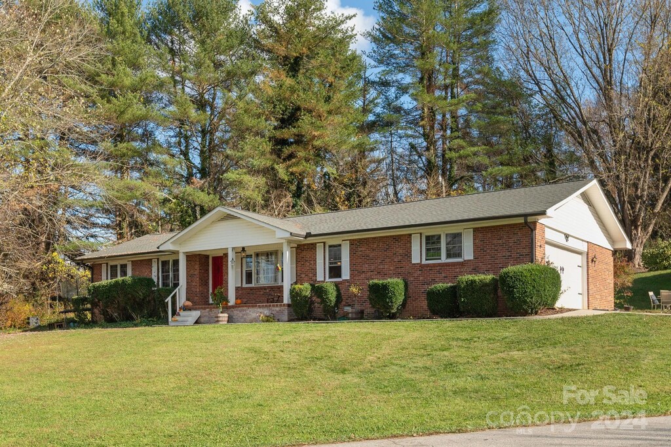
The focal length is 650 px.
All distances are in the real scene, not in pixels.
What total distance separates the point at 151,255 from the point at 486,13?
24.3 metres

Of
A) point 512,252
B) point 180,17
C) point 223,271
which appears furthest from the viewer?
point 180,17

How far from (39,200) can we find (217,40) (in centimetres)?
2075

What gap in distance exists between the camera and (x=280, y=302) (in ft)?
80.3

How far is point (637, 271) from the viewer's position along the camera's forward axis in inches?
1299

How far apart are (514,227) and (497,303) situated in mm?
2344

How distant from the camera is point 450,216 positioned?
67.1 feet

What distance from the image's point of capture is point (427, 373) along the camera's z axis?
11.9m

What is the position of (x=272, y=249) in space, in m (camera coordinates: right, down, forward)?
(-2.43, 1.00, 24.98)

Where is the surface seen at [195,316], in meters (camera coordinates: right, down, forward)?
(-5.12, 3.39, 23.73)

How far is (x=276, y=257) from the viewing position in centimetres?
2508

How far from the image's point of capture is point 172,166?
35.8m

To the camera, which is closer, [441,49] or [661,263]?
[661,263]

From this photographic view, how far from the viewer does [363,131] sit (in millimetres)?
40375

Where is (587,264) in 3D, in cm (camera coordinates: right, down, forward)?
(901, 146, 2320)

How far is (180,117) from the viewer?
3534cm

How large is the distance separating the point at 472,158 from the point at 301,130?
388 inches

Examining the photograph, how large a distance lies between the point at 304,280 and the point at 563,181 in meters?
19.3

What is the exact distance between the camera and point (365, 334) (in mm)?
16031

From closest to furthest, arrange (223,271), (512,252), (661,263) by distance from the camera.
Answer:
(512,252) → (223,271) → (661,263)

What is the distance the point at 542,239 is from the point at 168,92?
79.4 feet

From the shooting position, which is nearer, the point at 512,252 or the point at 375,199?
the point at 512,252
